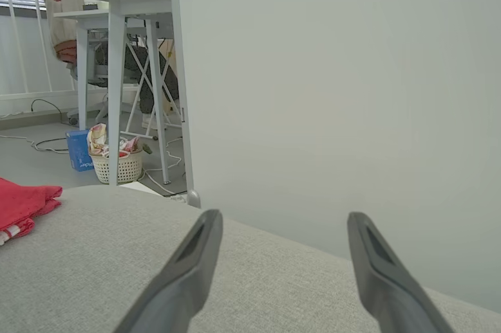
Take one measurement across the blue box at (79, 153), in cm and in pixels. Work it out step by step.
True size: about 20.7 cm
Edges: (76, 130), (82, 170)
Size in pixels = sqrt((82 - 76)^2 + (170 - 130)^2) = 40 px
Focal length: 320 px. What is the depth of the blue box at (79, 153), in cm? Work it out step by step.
Depth = focal length * true size / size in pixels = 320 * 20.7 / 40 = 165.6 cm
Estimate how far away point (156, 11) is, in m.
0.90
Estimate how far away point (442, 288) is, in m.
0.51
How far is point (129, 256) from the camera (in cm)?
33.9
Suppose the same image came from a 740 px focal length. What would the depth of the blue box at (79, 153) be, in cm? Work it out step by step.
Depth = focal length * true size / size in pixels = 740 * 20.7 / 40 = 382.9 cm
